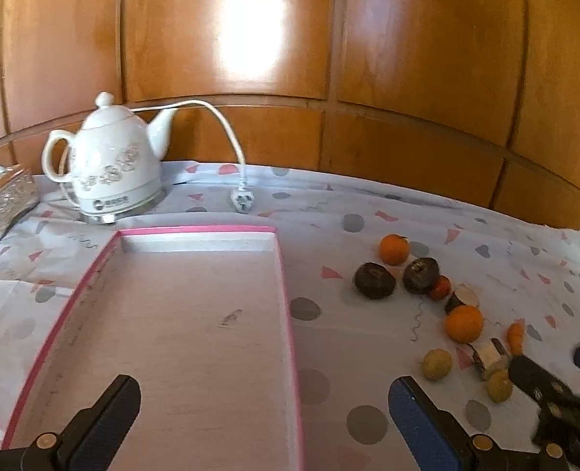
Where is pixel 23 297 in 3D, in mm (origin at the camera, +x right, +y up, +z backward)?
(-304, -55, -235)

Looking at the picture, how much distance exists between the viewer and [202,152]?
0.530 metres

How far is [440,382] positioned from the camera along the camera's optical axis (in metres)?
0.205

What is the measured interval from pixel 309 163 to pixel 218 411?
0.456 metres

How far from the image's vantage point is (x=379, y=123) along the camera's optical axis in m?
0.499

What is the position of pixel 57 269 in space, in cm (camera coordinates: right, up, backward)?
(-28.1, -2.9, -28.2)

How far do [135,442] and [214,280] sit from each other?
17.0 cm

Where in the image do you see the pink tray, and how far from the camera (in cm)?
[287,320], 20.7 cm

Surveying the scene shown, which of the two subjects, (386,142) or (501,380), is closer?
(501,380)

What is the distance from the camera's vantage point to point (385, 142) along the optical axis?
1.687 feet

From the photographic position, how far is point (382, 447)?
0.153 meters

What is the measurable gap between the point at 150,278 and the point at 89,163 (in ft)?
0.714

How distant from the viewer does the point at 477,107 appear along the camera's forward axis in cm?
45.6

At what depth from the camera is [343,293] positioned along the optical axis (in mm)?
291

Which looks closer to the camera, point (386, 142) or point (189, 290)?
point (189, 290)

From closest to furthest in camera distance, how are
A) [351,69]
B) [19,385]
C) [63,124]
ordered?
[19,385], [351,69], [63,124]

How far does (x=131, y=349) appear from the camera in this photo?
0.653ft

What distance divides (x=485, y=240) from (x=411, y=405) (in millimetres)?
436
